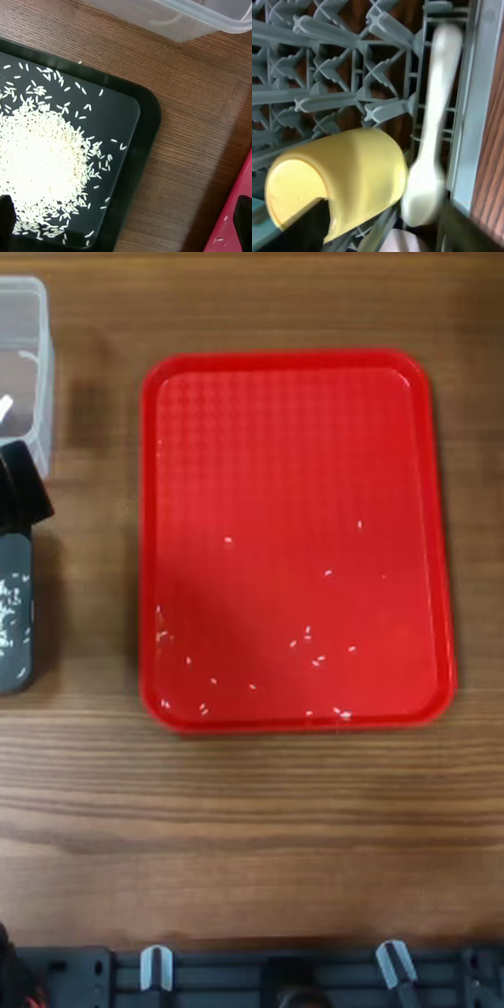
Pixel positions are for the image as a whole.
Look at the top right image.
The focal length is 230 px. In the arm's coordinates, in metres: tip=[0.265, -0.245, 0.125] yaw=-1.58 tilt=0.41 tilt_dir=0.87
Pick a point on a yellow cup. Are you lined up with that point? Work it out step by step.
Yellow cup: pixel (352, 175)
Where the gripper would land: (423, 147)
Gap right in the picture ≈ -0.029 m
Gap up in the picture ≈ -0.001 m
Picture right, in the arm's axes = (cos(yaw), sin(yaw)) = (cos(-1.58), sin(-1.58)) = (-0.009, -1.000)
Picture up, in the arm's axes = (-sin(yaw), cos(yaw)) = (1.000, -0.009)
Move = gap right · picture right + gap up · picture up = -0.029 · (-0.009, -1.000) + (-0.001) · (1.000, -0.009) = (-0.001, 0.029) m
New position = tip + move = (0.265, -0.245) + (-0.001, 0.029) = (0.264, -0.216) m
Length of the move = √((-0.001)² + 0.029²) = 0.029 m
Lined up (within 0.02 m)? 0.029 ≥ 0.02, so no
